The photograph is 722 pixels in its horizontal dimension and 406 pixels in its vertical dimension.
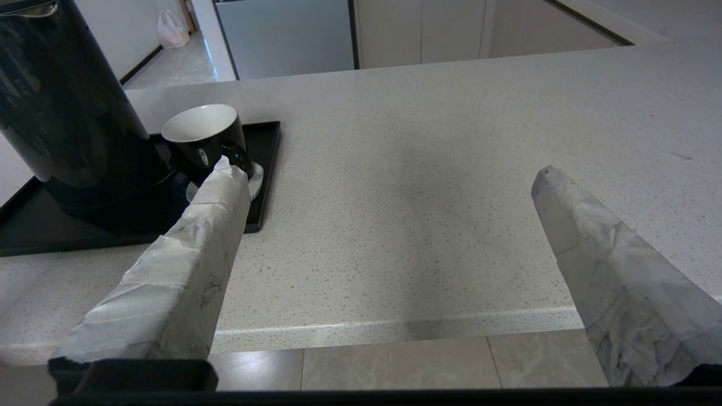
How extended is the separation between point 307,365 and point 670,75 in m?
1.11

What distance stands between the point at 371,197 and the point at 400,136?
146mm

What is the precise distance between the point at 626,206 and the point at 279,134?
47.5 cm

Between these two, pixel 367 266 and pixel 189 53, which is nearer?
pixel 367 266

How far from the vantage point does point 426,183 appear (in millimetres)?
466

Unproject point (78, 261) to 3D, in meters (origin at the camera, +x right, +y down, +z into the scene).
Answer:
(-0.324, 0.065, 0.408)

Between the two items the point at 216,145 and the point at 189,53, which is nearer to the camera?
the point at 216,145

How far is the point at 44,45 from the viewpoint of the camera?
1.159 feet

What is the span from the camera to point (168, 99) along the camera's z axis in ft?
2.39

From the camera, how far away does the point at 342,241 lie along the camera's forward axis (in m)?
0.40

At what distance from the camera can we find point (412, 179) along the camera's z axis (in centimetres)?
47.4

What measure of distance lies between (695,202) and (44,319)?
70.3 cm

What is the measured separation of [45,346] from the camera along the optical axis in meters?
0.34

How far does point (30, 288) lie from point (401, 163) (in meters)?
0.45

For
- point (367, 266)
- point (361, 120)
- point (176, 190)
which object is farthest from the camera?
point (361, 120)

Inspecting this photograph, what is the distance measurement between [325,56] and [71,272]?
65.11 inches

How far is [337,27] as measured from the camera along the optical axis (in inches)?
68.50

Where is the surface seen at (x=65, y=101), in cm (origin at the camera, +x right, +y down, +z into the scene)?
(-31.8, -11.0, 38.2)

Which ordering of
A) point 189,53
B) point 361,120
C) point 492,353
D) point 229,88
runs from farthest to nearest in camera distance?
point 189,53 > point 492,353 > point 229,88 > point 361,120

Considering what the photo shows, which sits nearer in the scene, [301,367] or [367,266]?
[367,266]

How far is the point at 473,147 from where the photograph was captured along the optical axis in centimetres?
51.8

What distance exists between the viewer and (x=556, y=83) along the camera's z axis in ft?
2.14

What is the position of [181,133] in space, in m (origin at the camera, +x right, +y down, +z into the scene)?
(-0.220, -0.087, 0.436)
